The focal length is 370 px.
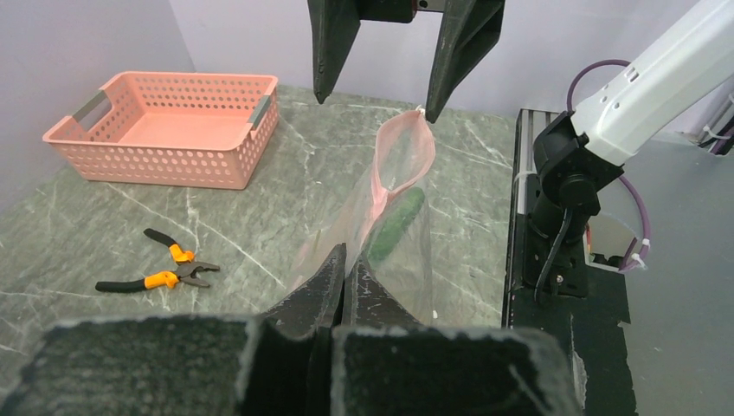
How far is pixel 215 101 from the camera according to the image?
0.672 m

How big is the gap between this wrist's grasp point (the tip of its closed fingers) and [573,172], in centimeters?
32.0

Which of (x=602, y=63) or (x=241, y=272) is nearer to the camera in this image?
(x=241, y=272)

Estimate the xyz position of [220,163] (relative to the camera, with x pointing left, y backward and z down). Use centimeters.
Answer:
(20.3, -51.9, -6.5)

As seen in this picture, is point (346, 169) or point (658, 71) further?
point (346, 169)

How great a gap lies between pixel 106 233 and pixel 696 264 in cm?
76.0

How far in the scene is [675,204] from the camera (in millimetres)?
514

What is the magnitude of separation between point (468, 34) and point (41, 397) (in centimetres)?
21.9

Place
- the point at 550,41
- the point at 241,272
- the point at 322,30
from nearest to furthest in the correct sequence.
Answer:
the point at 322,30, the point at 241,272, the point at 550,41

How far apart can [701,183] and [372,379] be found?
71.2 centimetres

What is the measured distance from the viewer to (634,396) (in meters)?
0.347

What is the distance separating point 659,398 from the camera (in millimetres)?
346

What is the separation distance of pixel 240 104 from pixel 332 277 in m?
0.647

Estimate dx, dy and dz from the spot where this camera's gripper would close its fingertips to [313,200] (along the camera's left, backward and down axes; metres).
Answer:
(0.070, -0.394, -0.031)

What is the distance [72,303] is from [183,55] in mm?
587

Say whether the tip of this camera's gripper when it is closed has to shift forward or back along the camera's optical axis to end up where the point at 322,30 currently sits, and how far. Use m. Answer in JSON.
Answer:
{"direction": "forward", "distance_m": 0.069}

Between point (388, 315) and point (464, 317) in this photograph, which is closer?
point (388, 315)

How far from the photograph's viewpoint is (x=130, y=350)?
32 mm

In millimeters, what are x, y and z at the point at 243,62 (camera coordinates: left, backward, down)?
(263, -798, -316)

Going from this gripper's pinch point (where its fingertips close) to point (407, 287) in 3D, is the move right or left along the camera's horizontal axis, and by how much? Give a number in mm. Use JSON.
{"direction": "right", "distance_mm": 54}

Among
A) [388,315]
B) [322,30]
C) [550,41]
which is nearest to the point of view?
[388,315]

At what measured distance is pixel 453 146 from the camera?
62.3 centimetres

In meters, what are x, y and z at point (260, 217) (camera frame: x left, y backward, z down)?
(0.148, -0.522, 0.011)

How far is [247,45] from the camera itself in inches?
30.17

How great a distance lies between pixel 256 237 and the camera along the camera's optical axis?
19.60 inches

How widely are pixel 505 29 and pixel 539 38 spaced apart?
5.7 centimetres

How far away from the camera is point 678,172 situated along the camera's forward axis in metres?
0.559
